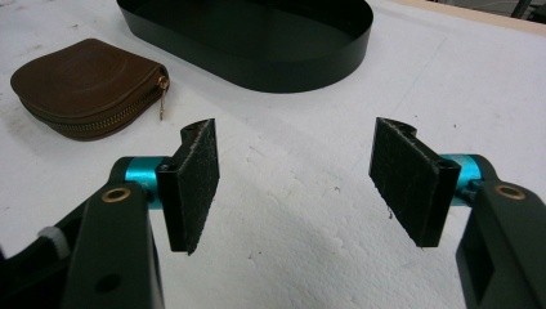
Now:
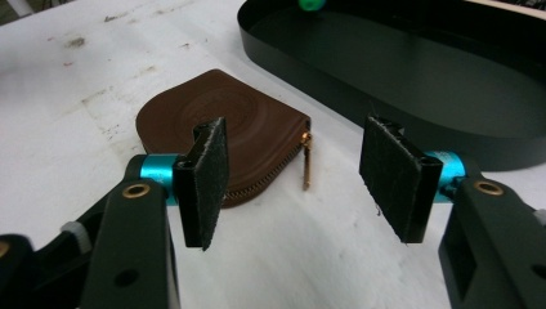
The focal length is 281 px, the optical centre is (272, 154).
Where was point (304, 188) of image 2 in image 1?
[160, 118]
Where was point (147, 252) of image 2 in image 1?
on the gripper
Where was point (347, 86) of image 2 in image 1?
[194, 41]
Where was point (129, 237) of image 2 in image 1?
on the gripper
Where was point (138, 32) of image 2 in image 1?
[26, 17]
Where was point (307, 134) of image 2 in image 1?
[161, 78]
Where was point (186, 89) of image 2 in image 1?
[61, 54]
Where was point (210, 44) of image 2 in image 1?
[98, 24]
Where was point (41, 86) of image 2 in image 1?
out of view
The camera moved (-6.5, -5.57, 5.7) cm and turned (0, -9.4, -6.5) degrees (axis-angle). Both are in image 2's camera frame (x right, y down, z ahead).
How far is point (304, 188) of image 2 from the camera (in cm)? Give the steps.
In image 1: (160, 118)
Lens distortion: small
Without the rotation = (160, 118) rotated by (0, 9.4, 6.5) degrees = (215, 110)
Shift in x = 215 - 304 = -89 px
Pixels from centre = 215 - 272 = -57 px
Depth = (focal length · move right - pixels from centre · move ahead) / shift = (281 · (-6.5) - (-57) · 5.7) / (-89) = (-1826.5 - (-324.9)) / (-89) = -1501.6 / (-89) = 16.9 cm
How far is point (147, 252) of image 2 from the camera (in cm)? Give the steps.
In image 1: it moves with the camera, so can't triangulate
Depth ≈ 5.4 cm
